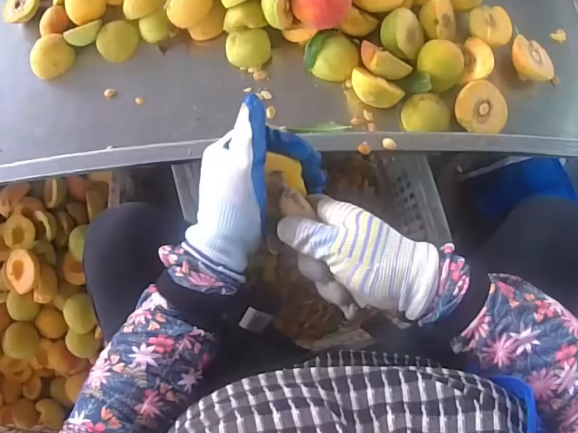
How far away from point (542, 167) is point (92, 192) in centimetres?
74.0

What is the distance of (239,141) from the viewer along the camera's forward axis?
0.355 metres

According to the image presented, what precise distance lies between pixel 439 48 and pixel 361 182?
42.9 cm

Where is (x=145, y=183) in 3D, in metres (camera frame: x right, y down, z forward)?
(-0.261, -0.063, 0.801)

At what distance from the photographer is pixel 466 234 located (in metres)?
0.930

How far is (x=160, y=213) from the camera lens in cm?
46.2

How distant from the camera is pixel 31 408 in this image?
70.3 cm

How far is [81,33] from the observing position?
525 millimetres

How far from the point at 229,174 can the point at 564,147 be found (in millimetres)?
411

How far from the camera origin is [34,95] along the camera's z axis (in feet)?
1.779

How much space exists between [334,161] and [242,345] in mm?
590

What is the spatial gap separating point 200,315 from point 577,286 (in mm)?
398

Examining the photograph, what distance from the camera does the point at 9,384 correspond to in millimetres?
696

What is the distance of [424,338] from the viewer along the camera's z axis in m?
0.491

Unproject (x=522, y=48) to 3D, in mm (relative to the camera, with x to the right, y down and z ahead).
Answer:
(301, -223, 500)

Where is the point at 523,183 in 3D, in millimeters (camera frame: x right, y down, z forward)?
(389, -62, 681)

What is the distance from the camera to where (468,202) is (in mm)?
891

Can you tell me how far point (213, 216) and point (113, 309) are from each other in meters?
0.173
